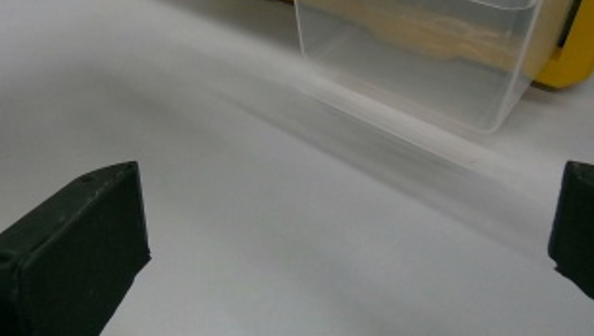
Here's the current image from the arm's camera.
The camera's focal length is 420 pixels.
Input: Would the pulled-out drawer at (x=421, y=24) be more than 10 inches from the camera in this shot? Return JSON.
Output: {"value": false}
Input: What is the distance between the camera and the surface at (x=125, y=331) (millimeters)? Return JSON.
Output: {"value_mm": 166}
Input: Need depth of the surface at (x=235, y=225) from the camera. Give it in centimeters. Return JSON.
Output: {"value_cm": 19.4}
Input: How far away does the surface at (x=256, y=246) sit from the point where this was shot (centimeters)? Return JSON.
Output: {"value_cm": 18.5}
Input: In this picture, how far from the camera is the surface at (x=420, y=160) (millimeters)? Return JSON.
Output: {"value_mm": 208}
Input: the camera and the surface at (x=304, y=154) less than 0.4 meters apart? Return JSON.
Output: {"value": true}
